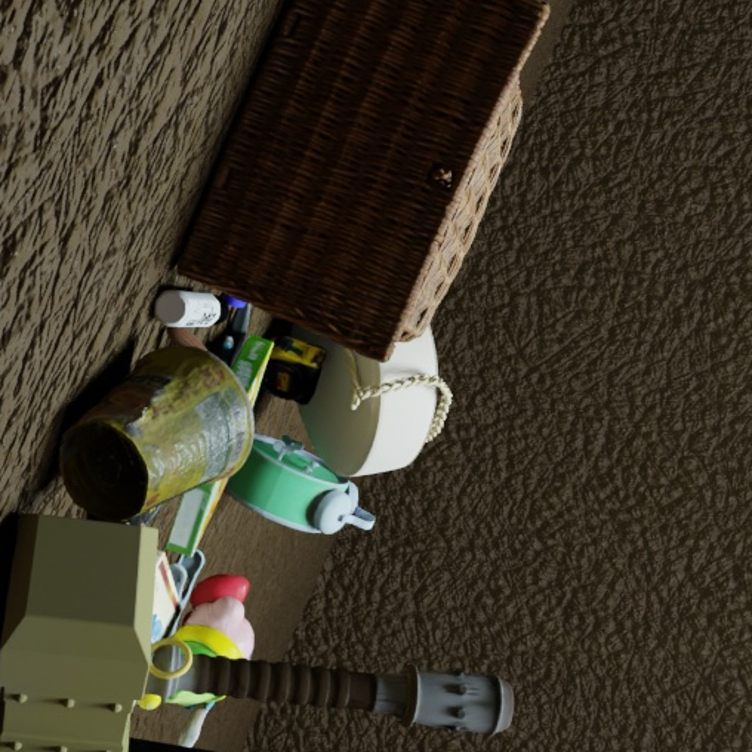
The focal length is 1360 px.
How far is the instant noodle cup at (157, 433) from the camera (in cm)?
86.8
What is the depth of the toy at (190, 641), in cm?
117.5
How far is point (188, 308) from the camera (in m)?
0.947
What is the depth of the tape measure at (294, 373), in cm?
131.2
